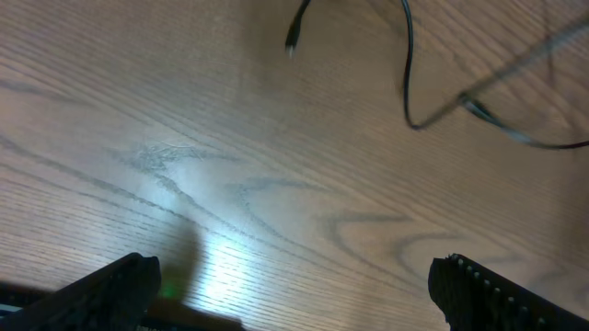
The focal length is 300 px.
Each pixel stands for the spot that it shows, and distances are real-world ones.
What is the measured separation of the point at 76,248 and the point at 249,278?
0.181 metres

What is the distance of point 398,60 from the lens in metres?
0.318

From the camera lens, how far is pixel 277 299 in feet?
1.175

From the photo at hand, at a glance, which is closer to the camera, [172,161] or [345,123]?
[172,161]

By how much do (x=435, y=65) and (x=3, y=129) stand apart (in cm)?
42.8

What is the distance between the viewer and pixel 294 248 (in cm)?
34.7

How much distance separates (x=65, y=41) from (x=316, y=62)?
0.226 metres

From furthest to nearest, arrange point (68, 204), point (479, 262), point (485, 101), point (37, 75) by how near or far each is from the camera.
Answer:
point (479, 262)
point (485, 101)
point (68, 204)
point (37, 75)

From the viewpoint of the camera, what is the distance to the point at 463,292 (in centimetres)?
8.5

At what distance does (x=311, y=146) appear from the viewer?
1.058 ft

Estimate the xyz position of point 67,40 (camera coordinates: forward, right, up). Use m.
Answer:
(0.259, -0.201, 0.110)

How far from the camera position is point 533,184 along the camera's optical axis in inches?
15.33

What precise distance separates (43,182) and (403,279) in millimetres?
415

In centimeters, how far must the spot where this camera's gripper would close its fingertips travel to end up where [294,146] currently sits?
23.0

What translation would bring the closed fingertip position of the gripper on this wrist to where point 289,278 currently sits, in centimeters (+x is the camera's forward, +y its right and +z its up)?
(25.9, -0.8, -10.0)

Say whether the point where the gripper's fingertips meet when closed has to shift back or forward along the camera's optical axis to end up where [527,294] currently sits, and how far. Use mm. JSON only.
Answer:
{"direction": "back", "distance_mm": 26}

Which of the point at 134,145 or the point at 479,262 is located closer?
the point at 134,145

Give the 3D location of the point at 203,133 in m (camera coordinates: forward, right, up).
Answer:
(0.298, -0.093, 0.032)

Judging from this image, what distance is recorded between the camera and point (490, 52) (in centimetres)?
33.6

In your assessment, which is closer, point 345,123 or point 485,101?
point 345,123

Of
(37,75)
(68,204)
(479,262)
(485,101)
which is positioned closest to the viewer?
(37,75)

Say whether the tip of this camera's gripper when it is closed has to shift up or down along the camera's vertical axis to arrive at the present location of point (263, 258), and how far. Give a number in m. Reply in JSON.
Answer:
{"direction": "down", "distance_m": 0.073}

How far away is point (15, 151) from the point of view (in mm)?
271

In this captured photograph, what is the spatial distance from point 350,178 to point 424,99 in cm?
12.2

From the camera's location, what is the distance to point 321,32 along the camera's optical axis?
29.7cm

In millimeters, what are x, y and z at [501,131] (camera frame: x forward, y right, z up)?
(362, 249, 43)

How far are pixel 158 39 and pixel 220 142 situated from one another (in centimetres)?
11.0
